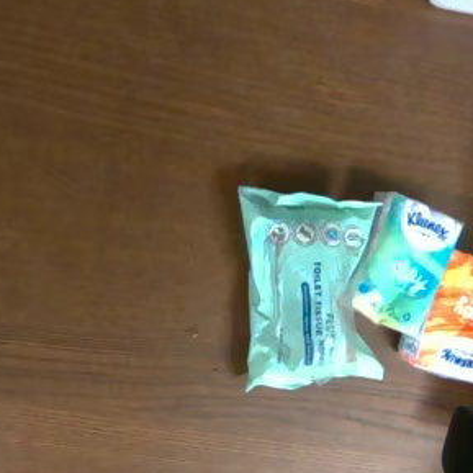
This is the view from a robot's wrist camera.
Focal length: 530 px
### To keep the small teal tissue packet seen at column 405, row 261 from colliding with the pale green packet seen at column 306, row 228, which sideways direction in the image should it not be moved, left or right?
left

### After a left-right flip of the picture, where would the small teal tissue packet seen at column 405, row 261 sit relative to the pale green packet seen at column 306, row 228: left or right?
left

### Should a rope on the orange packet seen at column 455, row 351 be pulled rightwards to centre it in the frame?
no

